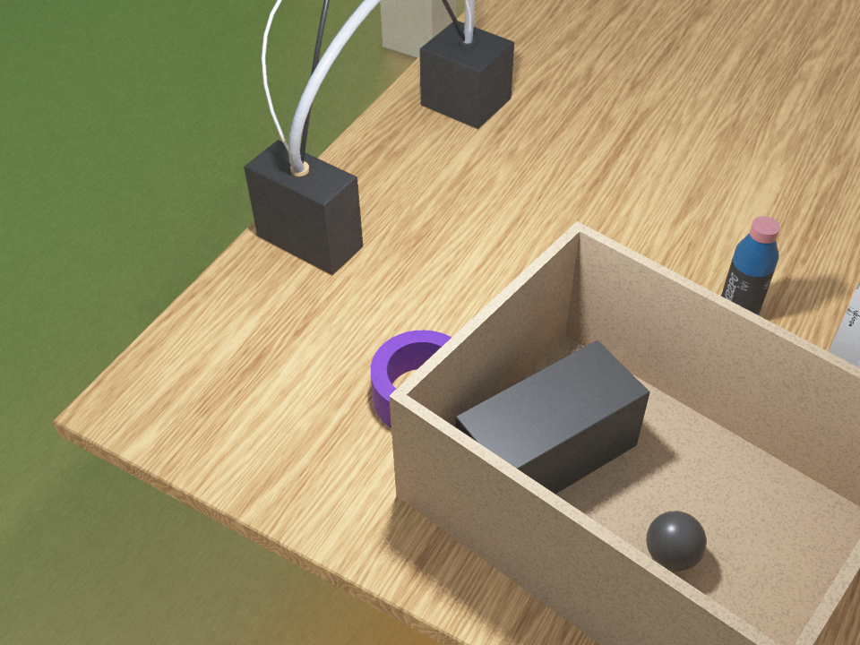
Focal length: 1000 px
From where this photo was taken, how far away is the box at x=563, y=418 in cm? 97.9 centimeters
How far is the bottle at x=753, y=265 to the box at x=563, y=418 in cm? 31.0 centimeters
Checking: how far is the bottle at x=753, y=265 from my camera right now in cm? 111.3 centimeters
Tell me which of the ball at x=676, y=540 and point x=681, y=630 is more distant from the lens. the ball at x=676, y=540
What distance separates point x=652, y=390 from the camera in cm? 112.0 centimeters
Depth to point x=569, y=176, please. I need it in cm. 136.9 centimeters
